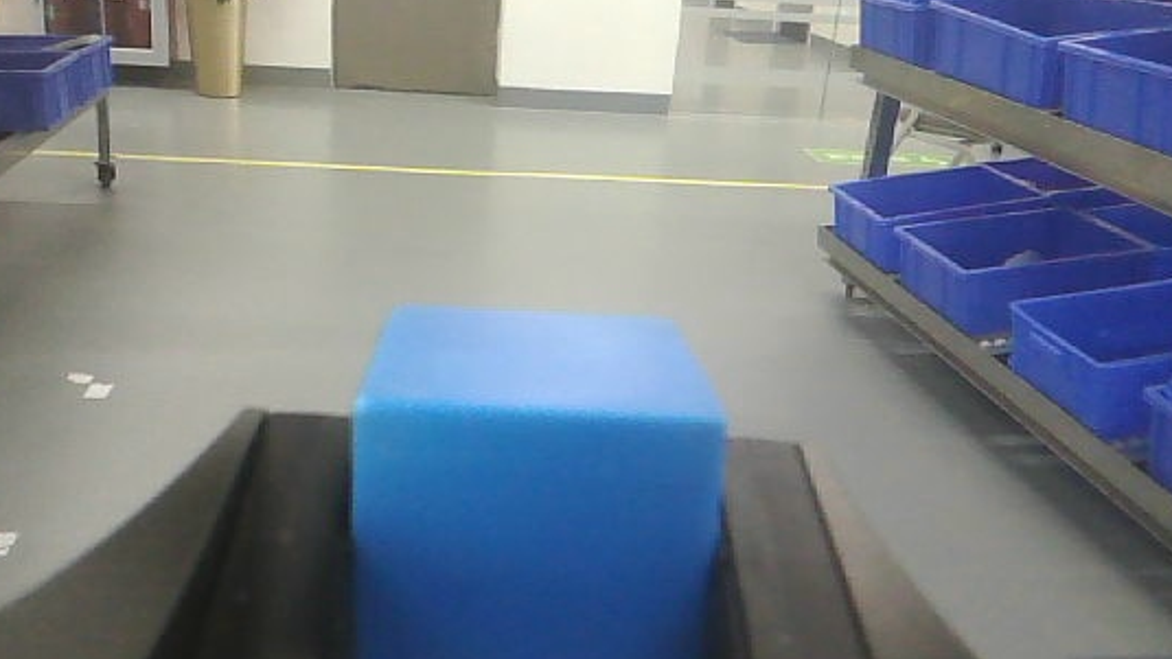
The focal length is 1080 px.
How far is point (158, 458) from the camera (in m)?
2.08
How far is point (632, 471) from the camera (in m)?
0.09
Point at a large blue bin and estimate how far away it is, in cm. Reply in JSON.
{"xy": [1089, 331], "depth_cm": 219.3}
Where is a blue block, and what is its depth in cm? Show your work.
Pixel: (539, 452)
Edges: (356, 517), (719, 529)
Span in the image = sqrt((719 - 356)^2 + (529 - 517)^2) = 363 px
Actual span: about 3.2 cm
Depth = focal length * actual span / span in the image = 1080 * 3.2 / 363 = 9.5 cm
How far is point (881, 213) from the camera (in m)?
2.91
